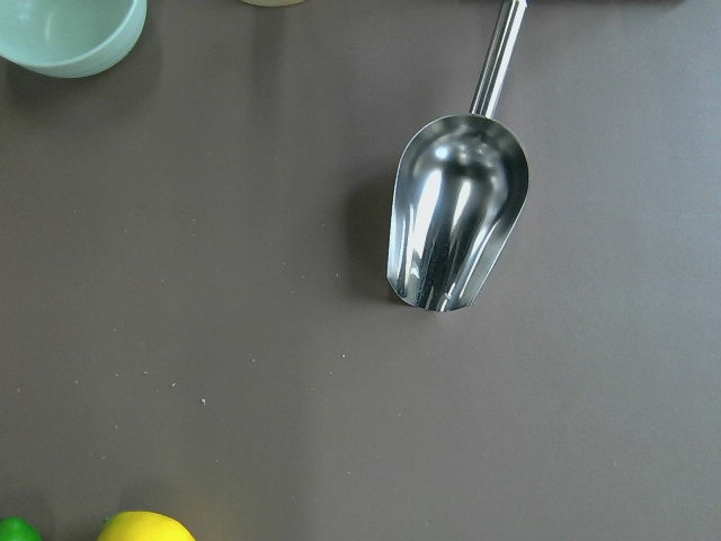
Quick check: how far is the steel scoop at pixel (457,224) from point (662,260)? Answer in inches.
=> Somewhere around 6.6 in.
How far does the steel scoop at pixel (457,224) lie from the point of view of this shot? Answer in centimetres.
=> Its depth is about 39.7 cm.
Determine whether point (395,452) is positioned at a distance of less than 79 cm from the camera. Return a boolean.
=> True
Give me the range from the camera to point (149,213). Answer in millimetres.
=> That's 425 mm.
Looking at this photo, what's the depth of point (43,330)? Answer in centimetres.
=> Around 41.3 cm.
